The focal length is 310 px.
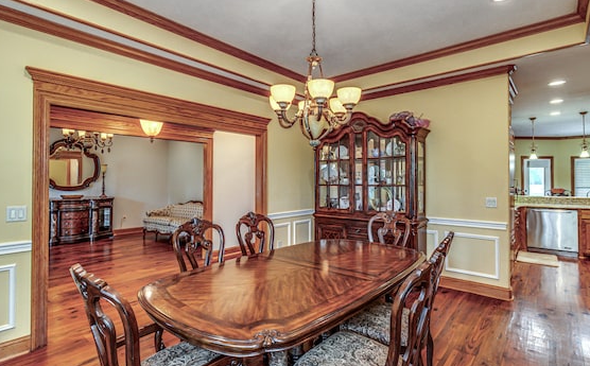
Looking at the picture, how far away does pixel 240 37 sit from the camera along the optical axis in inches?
130

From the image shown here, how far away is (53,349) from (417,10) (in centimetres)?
416

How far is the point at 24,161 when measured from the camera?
254 cm

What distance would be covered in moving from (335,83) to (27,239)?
3868 millimetres

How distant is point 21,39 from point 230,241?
4012 mm

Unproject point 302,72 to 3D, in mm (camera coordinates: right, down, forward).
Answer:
(119, -1495, 4266)

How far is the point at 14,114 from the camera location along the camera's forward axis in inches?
98.1

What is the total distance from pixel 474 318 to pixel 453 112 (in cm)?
239

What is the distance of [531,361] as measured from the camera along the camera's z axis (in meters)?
2.21

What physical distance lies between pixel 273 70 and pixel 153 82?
1466 millimetres

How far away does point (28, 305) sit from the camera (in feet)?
8.32

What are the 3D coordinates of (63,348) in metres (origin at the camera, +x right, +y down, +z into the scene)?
(-1.88, 1.35, 2.59)

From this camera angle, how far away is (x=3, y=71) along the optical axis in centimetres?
245

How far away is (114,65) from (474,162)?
3986 mm

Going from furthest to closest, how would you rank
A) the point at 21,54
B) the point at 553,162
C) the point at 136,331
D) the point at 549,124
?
the point at 553,162
the point at 549,124
the point at 21,54
the point at 136,331

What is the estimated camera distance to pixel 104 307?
11.1ft

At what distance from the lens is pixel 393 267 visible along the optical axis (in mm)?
2069

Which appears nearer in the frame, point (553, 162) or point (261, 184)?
point (261, 184)

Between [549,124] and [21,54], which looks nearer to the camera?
[21,54]

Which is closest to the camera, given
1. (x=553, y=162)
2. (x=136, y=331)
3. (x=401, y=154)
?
(x=136, y=331)

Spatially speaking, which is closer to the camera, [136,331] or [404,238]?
[136,331]

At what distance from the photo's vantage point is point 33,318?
2.56 metres

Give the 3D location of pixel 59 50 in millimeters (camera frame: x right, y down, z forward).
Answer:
(-1925, -1087, 2688)
